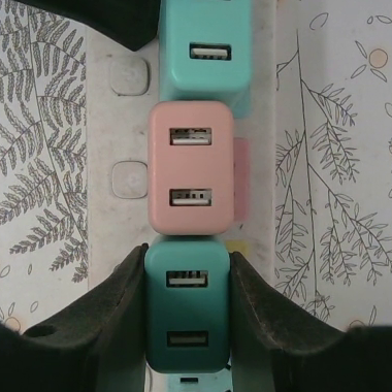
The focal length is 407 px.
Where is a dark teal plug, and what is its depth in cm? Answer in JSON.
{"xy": [187, 312], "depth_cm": 12.0}
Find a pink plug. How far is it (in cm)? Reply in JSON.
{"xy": [191, 167], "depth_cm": 11.9}
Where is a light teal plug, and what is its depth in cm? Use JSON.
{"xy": [205, 23], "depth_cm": 11.7}
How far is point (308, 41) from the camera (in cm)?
19.4
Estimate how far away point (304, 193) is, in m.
0.20
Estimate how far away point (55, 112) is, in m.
0.19
